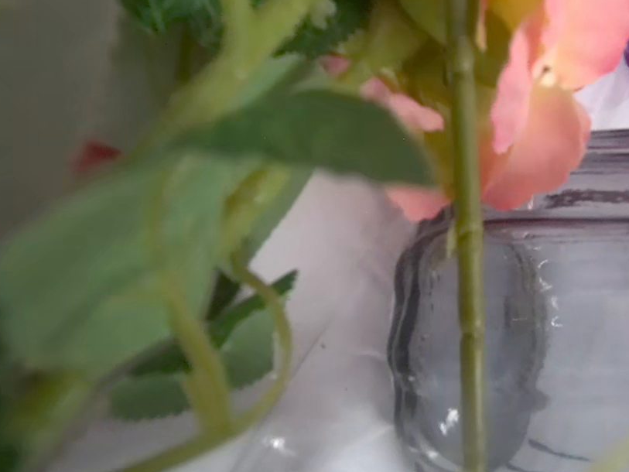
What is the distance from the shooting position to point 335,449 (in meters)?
0.112

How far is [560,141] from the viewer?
0.265 ft

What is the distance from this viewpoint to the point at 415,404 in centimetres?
11.7

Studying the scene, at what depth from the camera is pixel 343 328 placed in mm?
115

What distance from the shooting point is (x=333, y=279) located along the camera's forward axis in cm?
11.5

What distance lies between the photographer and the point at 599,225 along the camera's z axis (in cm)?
9.3

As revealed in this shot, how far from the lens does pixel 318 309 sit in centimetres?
11.1

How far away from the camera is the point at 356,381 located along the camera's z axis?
0.382ft
